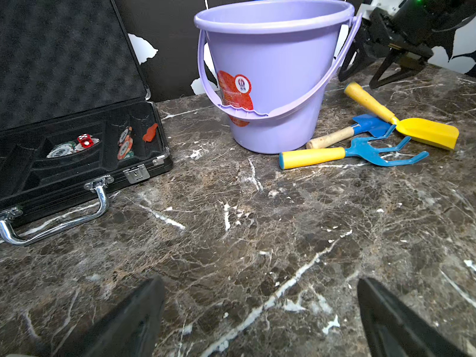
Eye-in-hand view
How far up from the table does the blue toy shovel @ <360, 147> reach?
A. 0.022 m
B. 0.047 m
A
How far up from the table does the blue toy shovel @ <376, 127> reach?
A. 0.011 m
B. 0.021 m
B
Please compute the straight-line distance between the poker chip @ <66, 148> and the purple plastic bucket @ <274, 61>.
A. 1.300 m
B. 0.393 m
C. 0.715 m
B
